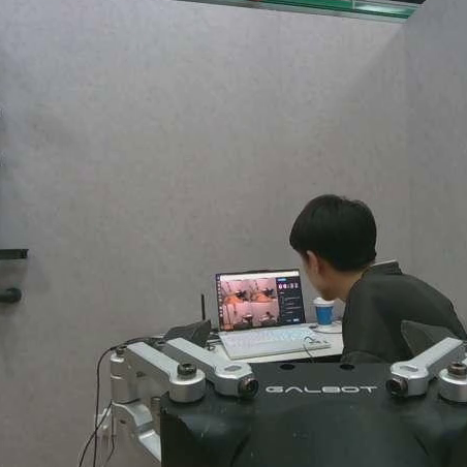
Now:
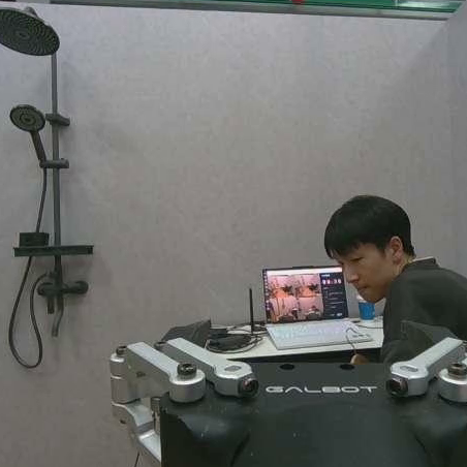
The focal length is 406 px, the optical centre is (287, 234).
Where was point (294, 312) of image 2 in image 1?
[249, 319]
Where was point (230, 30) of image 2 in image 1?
[183, 21]
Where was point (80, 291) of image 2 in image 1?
[11, 300]
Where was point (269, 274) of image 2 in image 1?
[222, 279]
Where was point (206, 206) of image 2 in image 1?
[155, 206]
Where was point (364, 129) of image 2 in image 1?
[321, 130]
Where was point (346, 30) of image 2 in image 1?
[304, 27]
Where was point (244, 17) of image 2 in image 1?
[197, 7]
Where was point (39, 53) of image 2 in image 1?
out of view
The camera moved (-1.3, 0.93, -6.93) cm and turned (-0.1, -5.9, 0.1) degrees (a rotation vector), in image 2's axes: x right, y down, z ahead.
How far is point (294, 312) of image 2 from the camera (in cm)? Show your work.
Match in image 1: (249, 319)
Lens distortion: small
With the camera's turn undone = (249, 319) rotated by (0.1, 5.9, -0.1) degrees = (291, 318)
Shift in y = 318 - 312 = 6 px, too small to triangulate
Estimated depth: about 165.0 cm
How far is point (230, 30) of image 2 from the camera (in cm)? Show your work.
Match in image 1: (183, 21)
Lens distortion: small
With the camera's turn undone = (183, 21) rotated by (0.1, 5.9, -0.1) degrees = (226, 25)
Shift in y = 25 - 30 = -5 px, too small to triangulate
Estimated depth: about 185.3 cm
